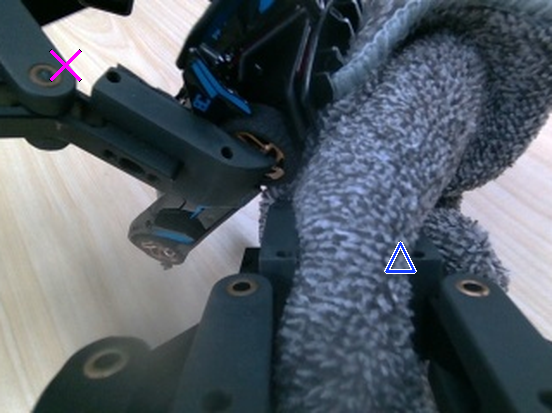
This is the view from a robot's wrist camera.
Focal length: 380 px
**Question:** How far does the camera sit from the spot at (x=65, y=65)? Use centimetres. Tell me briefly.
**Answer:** Estimated at 7.8 centimeters.

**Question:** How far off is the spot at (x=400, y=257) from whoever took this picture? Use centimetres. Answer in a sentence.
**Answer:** I'd estimate 7.0 centimeters.

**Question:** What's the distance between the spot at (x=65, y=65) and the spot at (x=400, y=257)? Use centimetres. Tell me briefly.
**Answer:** Roughly 7.6 centimeters in a straight line.

